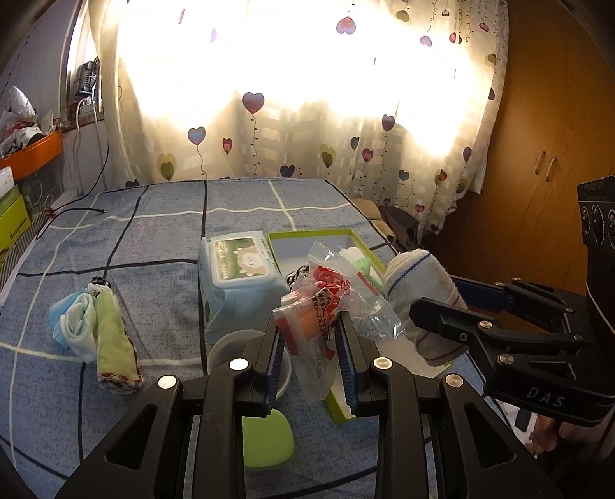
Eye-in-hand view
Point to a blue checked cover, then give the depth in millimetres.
<153, 230>, 377 mm
